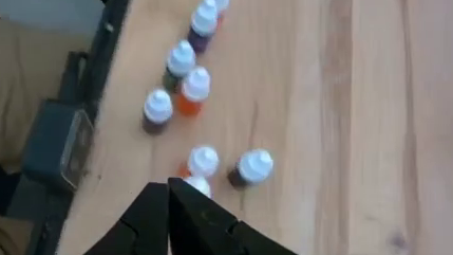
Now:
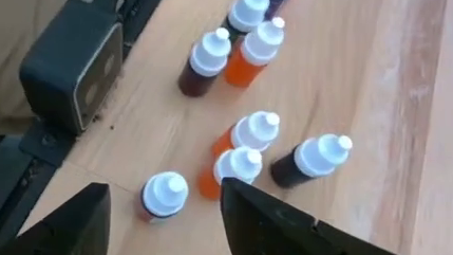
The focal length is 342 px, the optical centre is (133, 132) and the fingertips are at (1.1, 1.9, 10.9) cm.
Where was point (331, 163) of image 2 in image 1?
[260, 173]
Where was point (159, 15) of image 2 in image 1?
[114, 72]
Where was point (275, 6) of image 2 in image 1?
[202, 49]
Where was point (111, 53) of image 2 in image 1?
[82, 130]
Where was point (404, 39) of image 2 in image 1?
[320, 35]
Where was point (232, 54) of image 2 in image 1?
[176, 100]
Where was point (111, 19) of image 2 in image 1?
[74, 111]
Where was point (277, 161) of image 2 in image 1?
[231, 171]
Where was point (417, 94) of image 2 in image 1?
[338, 81]
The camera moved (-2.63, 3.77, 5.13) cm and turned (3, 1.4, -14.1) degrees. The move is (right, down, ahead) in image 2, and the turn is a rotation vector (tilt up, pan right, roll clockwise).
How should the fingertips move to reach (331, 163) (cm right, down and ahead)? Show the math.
Same point in image 1: (260, 173)
Lens distortion: small
Corrected for the turn = (260, 173) rotated by (-3, -1.4, 14.1) degrees = (236, 220)
Shift in x = 236 - 331 = -95 px
Pixels from centre = 236 - 133 = 103 px
Depth = (focal length · move right - pixels from centre · move ahead) / shift = (342 · (-2.63) - 103 · 5.13) / (-95) = (-899.46 - 528.39) / (-95) = -1427.85 / (-95) = 15.0 cm
Right of the camera = (x - centre x) · depth / focal length = (331 - 133) · 15.0 / 342 = 8.7 cm
Down from the camera = (y - centre y) · depth / focal length = (163 - 132) · 15.0 / 342 = 1.4 cm
Offset = (right, down, depth) - fingertips = (8.7, 1.4, 15.0) - (1.1, 1.9, 10.9) = (7.6, -0.5, 4.1) cm
Would the fingertips close on that exact spot? no
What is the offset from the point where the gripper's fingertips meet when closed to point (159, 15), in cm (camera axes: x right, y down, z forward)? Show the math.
Same point in image 1: (114, 72)
Lens distortion: small
Corrected for the turn = (114, 72) rotated by (-3, -1.4, 14.1) degrees = (119, 86)
Shift in y = 86 - 15 = 71 px
Pixels from centre = 86 - 132 = -46 px
Depth = (focal length · move down - pixels from centre · move ahead) / shift = (342 · 3.77 - (-46) · 5.13) / 71 = (1289.34 - (-235.98)) / 71 = 1525.32 / 71 = 21.5 cm
Right of the camera = (x - centre x) · depth / focal length = (159 - 133) · 21.5 / 342 = 1.6 cm
Down from the camera = (y - centre y) · depth / focal length = (15 - 132) · 21.5 / 342 = -7.4 cm
Offset = (right, down, depth) - fingertips = (1.6, -7.4, 21.5) - (1.1, 1.9, 10.9) = (0.5, -9.3, 10.6) cm
Would the fingertips close on that exact spot? no
